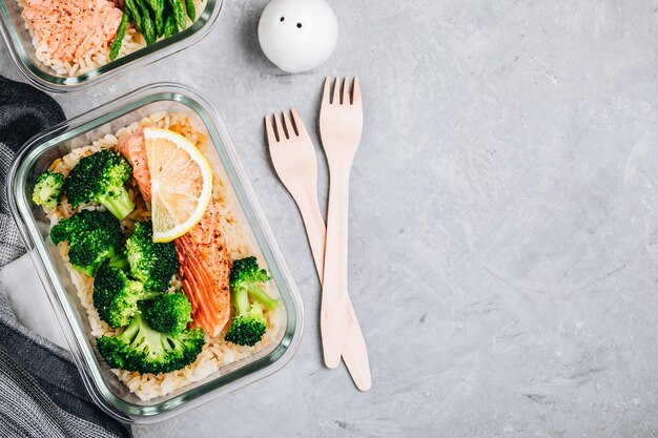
Along its longest axis, the lemon slice at x=176, y=183 measures 2.2 inches.
The real-world length of the wooden fork at x=336, y=246 comes to approximately 6.5 inches.
The span of the grilled salmon fillet at x=192, y=250 along its longest direction is 4.4 inches.
To fit around the lemon slice at x=176, y=183, the fingers should spread 1.3 inches.
